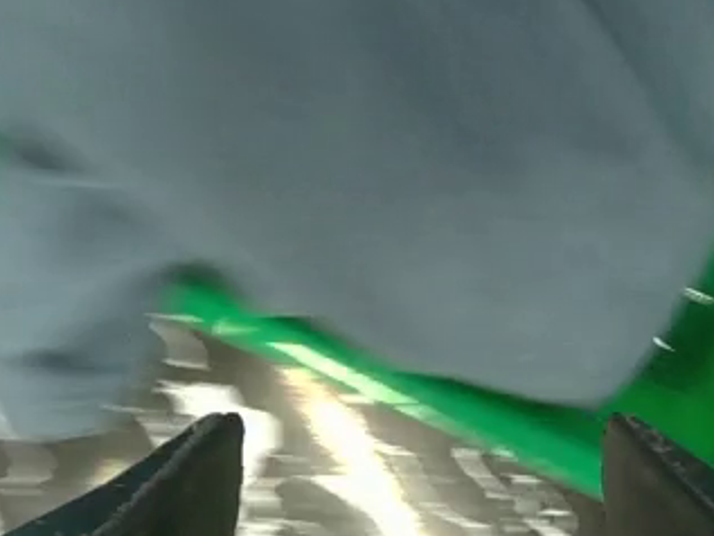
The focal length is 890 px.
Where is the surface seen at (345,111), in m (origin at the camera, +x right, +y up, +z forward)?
(-0.002, 0.033, 0.188)

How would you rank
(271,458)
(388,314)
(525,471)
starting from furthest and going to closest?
(271,458)
(525,471)
(388,314)

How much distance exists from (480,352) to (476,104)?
0.061 metres

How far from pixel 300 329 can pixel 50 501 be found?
0.550ft

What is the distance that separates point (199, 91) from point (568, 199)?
86mm

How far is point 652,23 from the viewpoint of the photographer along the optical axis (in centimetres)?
20.5

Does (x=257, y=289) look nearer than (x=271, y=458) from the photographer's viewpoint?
Yes

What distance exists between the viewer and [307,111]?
18.7 cm

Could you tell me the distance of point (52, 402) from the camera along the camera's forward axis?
0.214 metres

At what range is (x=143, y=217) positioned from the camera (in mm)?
193

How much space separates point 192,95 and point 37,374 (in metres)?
0.078

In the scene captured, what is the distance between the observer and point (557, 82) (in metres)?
0.198

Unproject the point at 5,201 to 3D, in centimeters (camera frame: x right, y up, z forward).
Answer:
(-7.3, 1.4, 19.0)

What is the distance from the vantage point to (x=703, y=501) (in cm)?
10.0

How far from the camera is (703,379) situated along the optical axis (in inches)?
9.91

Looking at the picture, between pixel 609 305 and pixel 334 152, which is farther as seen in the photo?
pixel 609 305

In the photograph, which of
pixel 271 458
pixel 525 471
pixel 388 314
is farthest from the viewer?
pixel 271 458

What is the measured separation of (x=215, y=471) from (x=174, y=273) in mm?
96

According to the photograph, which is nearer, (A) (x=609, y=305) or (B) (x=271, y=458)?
(A) (x=609, y=305)

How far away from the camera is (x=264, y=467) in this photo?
1.028ft

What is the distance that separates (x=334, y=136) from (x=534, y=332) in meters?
0.069

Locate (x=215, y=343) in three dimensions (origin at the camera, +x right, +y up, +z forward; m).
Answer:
(-0.048, -0.026, 0.306)

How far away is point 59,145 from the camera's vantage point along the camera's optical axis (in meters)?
0.184
